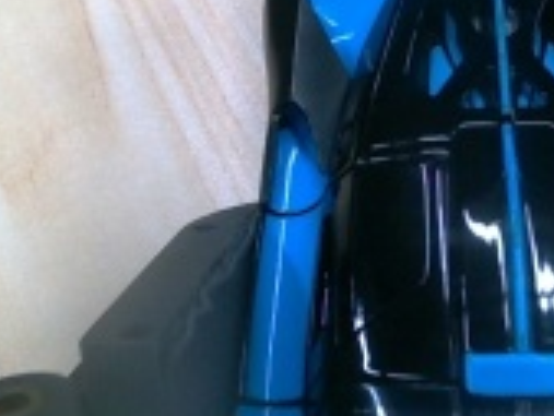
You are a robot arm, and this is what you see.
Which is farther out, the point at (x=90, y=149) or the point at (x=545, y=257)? point at (x=90, y=149)
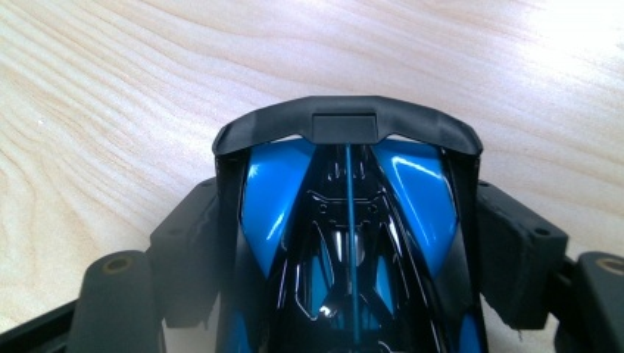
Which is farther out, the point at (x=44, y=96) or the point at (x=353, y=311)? point at (x=44, y=96)
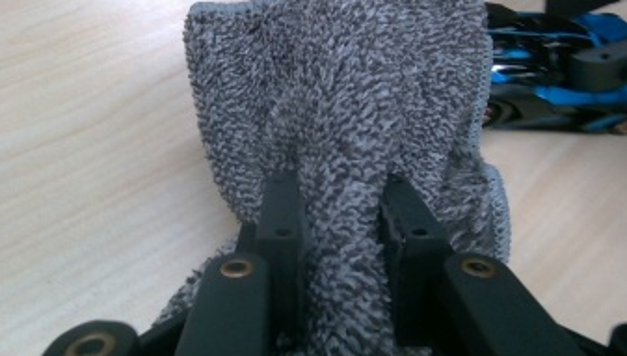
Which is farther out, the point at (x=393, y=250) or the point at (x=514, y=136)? point at (x=514, y=136)
